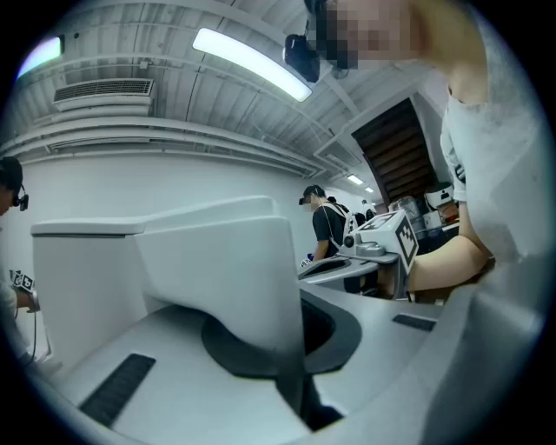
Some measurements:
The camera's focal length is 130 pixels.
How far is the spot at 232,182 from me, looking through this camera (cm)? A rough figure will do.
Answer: 175 centimeters
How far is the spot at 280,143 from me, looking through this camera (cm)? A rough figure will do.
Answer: 201 centimeters
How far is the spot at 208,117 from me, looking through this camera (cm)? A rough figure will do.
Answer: 133 centimeters
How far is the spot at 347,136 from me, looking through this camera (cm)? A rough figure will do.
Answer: 195 centimeters
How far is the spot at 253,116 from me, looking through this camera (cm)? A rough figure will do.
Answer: 148 centimeters
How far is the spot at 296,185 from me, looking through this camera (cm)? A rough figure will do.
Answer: 252 centimeters
